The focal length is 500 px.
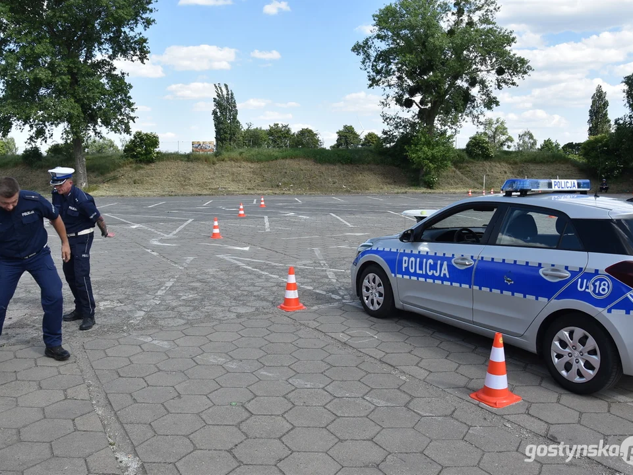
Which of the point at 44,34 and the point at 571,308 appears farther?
the point at 44,34

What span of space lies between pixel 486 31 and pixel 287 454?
1668 inches

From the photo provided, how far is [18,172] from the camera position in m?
40.8

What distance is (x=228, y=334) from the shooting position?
5408 mm

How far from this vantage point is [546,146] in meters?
74.3

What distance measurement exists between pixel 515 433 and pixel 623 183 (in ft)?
153

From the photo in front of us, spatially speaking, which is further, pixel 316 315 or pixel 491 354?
pixel 316 315

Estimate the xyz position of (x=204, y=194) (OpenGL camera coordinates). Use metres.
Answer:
(-7.98, 3.08, -35.62)

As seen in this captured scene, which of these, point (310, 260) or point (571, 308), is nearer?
point (571, 308)

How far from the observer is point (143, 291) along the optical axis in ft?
23.9

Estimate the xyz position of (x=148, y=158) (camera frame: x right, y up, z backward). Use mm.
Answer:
(-14181, 6686, -41848)

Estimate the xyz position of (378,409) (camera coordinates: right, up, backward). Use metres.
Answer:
(0.46, -1.27, -3.74)

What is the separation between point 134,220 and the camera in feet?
58.1

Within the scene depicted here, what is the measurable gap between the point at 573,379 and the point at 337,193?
34.6 meters

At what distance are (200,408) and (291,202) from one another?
23.8 meters

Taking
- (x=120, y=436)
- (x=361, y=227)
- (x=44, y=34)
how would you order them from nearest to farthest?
(x=120, y=436) → (x=361, y=227) → (x=44, y=34)

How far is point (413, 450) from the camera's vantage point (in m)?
3.19

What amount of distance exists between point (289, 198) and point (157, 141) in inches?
708

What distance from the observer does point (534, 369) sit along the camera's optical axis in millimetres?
4508

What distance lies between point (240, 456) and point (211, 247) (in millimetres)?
8712

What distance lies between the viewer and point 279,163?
44.5 m

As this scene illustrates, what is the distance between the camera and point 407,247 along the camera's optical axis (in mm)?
5567

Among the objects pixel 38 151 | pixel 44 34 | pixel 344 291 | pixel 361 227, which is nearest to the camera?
pixel 344 291
